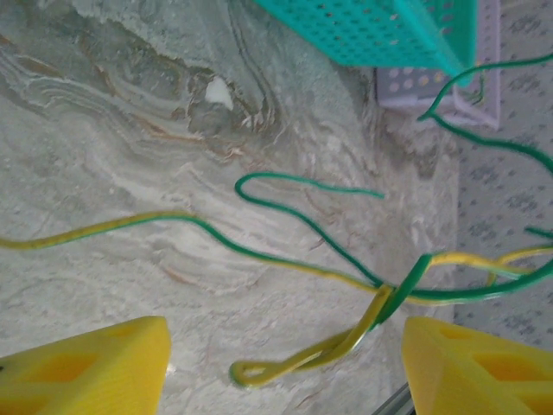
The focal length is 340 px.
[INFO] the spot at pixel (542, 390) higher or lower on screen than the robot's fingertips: lower
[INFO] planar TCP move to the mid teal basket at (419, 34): 3 inches to the right, 3 inches up
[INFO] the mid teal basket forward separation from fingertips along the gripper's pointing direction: 5 inches
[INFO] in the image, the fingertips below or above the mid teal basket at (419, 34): below
